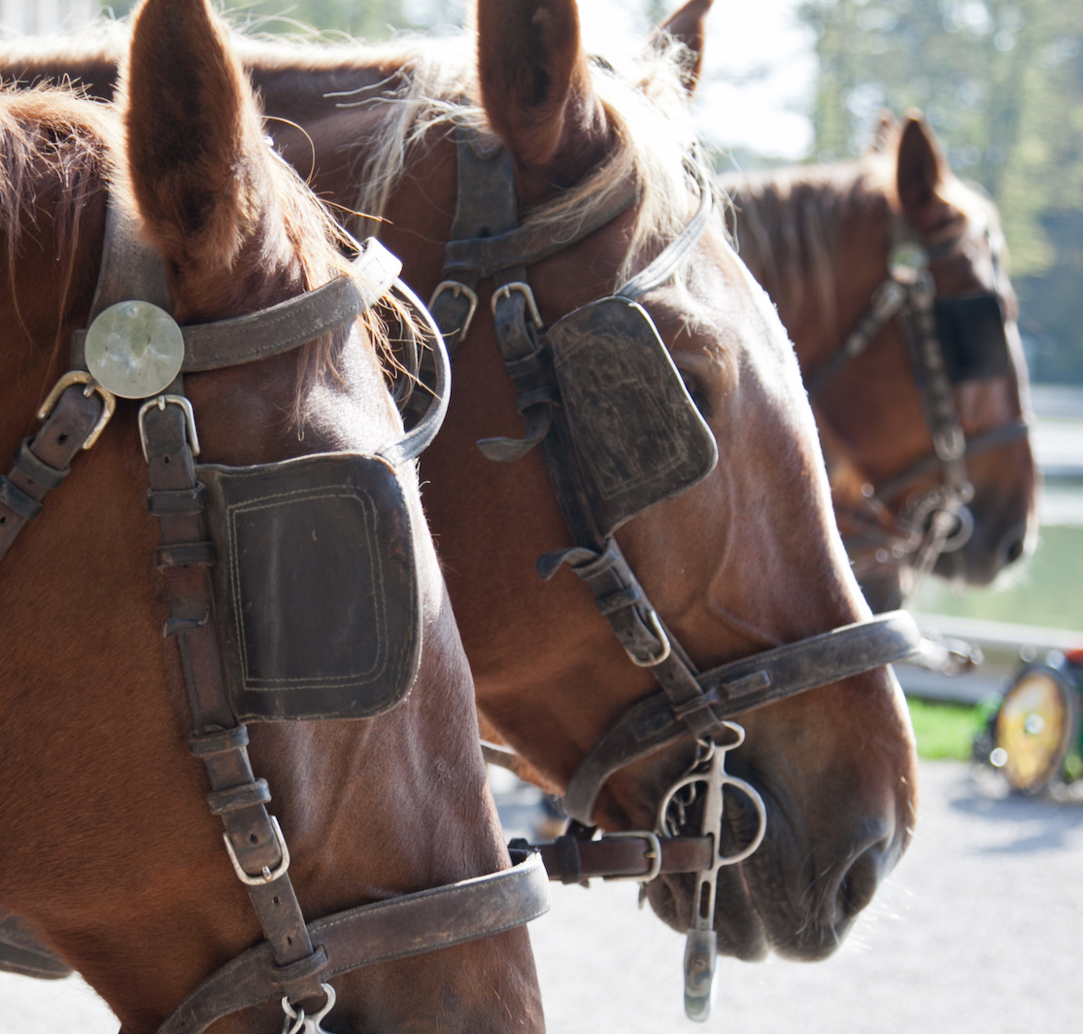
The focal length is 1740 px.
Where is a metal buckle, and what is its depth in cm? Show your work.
Location: (87, 394)
Endpoints: (53, 386), (112, 417)
Size in the image = √((112 − 53)² + (417 − 386)²) = 67 px
Physical size ≈ 3.7 cm
Distance = focal length × physical size ÷ size in the image = 1740 × 3.7 ÷ 67 = 96.1 cm
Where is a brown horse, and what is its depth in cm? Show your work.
Location: (889, 379)
Endpoints: (846, 162), (963, 579)
Size in the image = √((963 − 846)² + (579 − 162)²) = 433 px
Physical size ≈ 66.8 cm
Distance = focal length × physical size ÷ size in the image = 1740 × 66.8 ÷ 433 = 268.4 cm
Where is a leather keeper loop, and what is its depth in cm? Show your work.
Location: (238, 797)
Endpoints: (209, 805), (270, 789)
Size in the image = √((270 − 209)² + (805 − 789)²) = 63 px
Physical size ≈ 3.5 cm
Distance = focal length × physical size ÷ size in the image = 1740 × 3.5 ÷ 63 = 96.7 cm
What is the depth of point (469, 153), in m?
1.349
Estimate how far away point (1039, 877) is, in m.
3.137
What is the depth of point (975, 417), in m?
2.756
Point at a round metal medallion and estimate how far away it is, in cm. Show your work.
Location: (134, 349)
Endpoints: (86, 331), (180, 366)
Size in the image = √((180 − 86)² + (366 − 331)²) = 100 px
Physical size ≈ 5.5 cm
Distance = focal length × physical size ÷ size in the image = 1740 × 5.5 ÷ 100 = 95.7 cm
